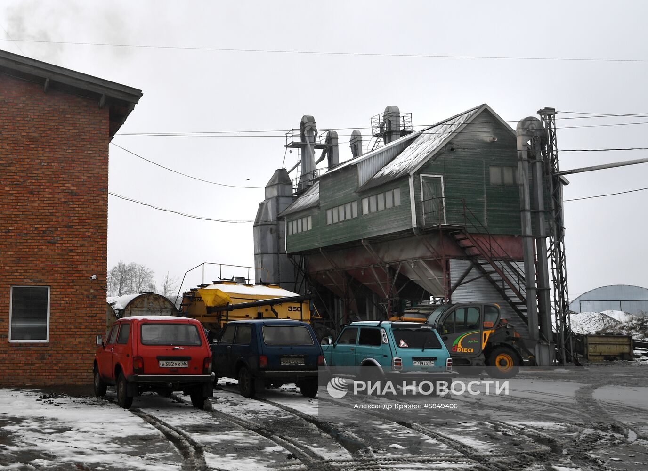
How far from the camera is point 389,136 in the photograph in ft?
161

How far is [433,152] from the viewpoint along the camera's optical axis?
99.9 feet

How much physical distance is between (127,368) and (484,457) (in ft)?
22.1

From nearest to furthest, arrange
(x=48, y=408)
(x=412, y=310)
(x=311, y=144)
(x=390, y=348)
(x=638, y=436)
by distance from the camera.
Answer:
1. (x=638, y=436)
2. (x=48, y=408)
3. (x=390, y=348)
4. (x=412, y=310)
5. (x=311, y=144)

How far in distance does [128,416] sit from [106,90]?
353 inches

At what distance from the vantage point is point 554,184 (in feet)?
96.9

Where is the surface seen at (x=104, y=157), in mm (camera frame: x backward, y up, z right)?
(-17188, 1951, -5487)

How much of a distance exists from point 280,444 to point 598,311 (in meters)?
54.4

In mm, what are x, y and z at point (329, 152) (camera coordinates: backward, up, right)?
(-51250, 6204, 404)

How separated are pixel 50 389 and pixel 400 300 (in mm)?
24575

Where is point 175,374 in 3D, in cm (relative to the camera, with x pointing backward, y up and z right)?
(-1246, -252, -269)

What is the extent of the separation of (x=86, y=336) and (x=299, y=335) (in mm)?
5386

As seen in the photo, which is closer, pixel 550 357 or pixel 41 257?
pixel 41 257

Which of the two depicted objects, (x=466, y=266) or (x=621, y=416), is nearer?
(x=621, y=416)

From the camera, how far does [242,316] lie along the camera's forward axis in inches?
905

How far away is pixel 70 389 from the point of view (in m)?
15.2

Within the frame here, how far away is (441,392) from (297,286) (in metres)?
29.4

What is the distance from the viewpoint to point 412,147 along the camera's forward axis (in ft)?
113

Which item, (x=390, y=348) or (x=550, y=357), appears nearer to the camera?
(x=390, y=348)

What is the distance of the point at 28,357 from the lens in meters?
15.9

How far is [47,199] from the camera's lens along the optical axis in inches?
649

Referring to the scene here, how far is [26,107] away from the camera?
16688 millimetres

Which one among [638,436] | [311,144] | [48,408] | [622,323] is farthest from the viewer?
[311,144]
